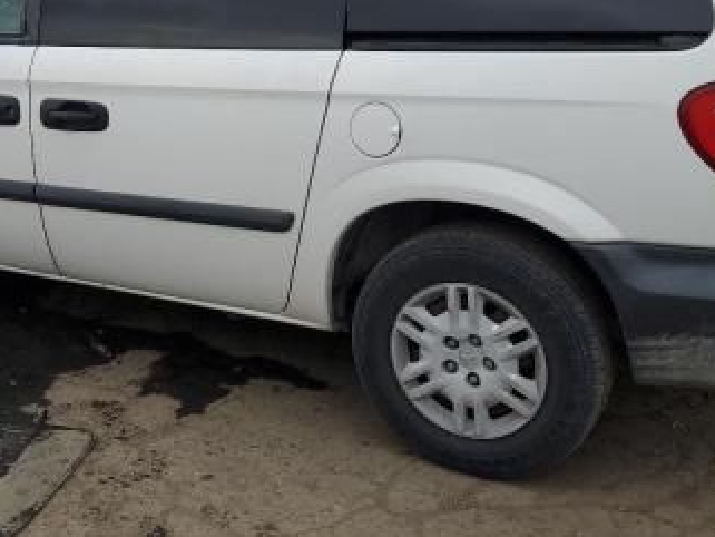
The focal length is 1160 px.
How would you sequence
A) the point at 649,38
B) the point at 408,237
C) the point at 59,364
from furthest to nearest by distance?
the point at 59,364
the point at 408,237
the point at 649,38

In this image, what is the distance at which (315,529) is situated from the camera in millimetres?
3118

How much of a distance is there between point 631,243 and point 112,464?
1.61m

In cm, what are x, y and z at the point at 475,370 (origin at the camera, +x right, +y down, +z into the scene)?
(32, 28, 325)

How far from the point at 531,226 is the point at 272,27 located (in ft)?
3.03

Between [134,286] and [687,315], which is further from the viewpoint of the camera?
[134,286]

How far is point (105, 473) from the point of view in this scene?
3356mm

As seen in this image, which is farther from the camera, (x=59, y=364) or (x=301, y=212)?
(x=59, y=364)

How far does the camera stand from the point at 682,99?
2.79 m

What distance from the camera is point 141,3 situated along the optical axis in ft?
11.4

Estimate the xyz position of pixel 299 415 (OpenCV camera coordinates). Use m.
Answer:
(-0.19, 0.47, 3.74)

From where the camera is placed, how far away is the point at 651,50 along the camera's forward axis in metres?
2.83

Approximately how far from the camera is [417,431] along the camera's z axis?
338 cm

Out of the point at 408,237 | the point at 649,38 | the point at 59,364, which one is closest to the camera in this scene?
the point at 649,38

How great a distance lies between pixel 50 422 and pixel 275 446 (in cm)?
74

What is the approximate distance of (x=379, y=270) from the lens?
3.30 m

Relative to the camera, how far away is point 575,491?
333 cm

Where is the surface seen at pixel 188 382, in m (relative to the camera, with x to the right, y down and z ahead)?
(-0.58, 0.39, 3.94)

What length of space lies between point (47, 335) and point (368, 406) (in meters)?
1.31

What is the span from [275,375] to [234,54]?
3.97 feet

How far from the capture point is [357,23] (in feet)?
10.4

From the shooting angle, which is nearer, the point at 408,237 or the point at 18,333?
the point at 408,237

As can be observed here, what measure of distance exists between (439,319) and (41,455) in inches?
49.8
